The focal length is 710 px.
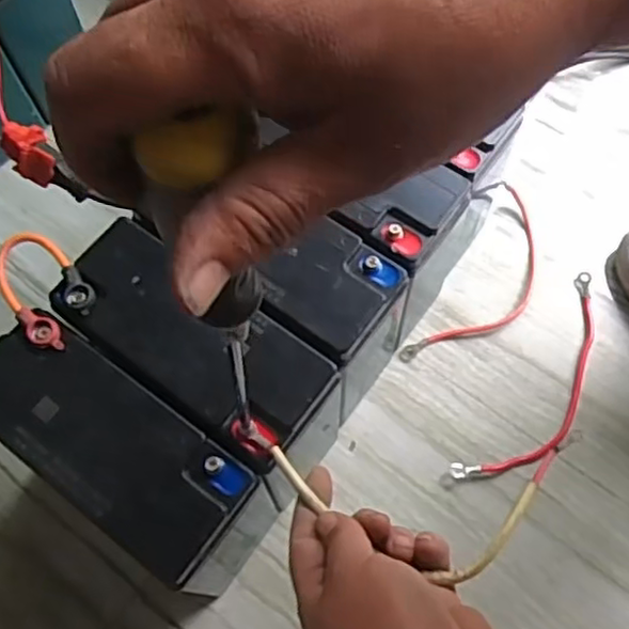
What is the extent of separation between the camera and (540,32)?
0.16 meters

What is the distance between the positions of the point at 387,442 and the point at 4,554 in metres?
0.31

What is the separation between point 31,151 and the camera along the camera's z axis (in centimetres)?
54.6

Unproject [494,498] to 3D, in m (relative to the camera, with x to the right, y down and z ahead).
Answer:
(0.144, 0.146, 0.573)

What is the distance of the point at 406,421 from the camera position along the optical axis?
0.60m

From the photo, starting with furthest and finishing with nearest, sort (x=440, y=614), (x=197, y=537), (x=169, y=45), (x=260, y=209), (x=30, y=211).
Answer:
(x=30, y=211)
(x=197, y=537)
(x=440, y=614)
(x=260, y=209)
(x=169, y=45)

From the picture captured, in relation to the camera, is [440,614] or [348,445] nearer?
[440,614]

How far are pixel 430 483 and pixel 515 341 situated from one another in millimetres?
144

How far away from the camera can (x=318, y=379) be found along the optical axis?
42.7cm

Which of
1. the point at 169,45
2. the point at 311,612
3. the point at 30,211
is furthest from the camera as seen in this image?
the point at 30,211

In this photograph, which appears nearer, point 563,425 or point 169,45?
point 169,45

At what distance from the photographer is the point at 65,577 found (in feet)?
1.81

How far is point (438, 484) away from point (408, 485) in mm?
24

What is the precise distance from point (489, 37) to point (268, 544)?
478 mm

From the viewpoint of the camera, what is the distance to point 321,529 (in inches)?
15.37

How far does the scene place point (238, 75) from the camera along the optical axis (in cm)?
15.3

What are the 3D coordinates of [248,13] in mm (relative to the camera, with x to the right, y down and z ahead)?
(-14, -64, 147)

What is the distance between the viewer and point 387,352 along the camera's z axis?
2.058 ft

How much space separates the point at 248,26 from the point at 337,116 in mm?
29

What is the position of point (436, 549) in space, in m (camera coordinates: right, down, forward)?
(0.063, 0.121, 0.375)

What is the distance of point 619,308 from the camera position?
0.63m

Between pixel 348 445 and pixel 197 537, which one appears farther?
pixel 348 445
